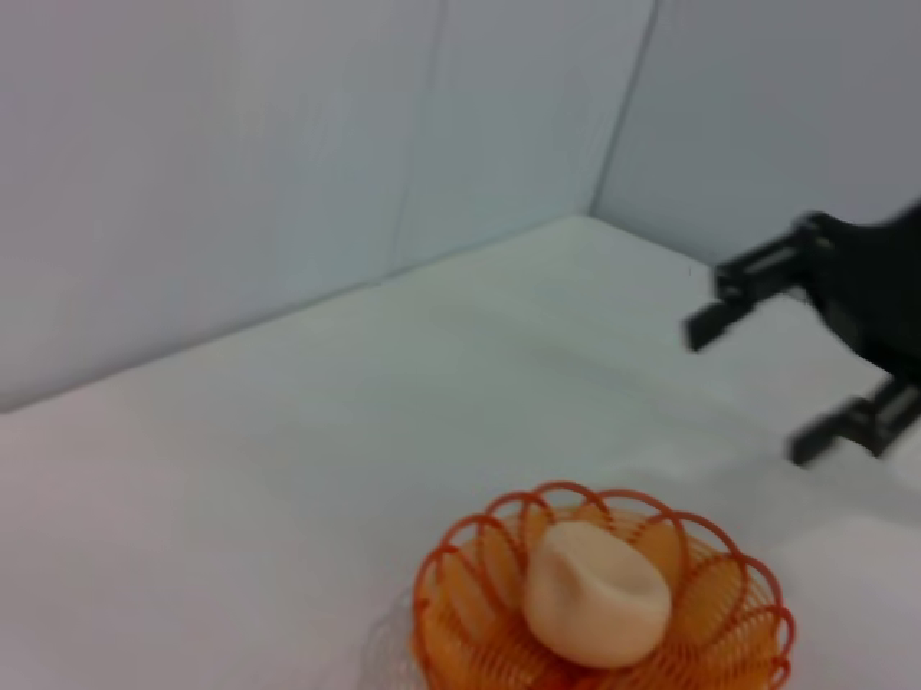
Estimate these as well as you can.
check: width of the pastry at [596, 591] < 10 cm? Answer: yes
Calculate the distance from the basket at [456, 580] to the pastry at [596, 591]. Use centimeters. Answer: It's about 5.3 cm.
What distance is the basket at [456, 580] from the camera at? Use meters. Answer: Close to 0.341 m.
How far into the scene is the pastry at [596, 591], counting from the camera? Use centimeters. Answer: That's 33.1 cm.
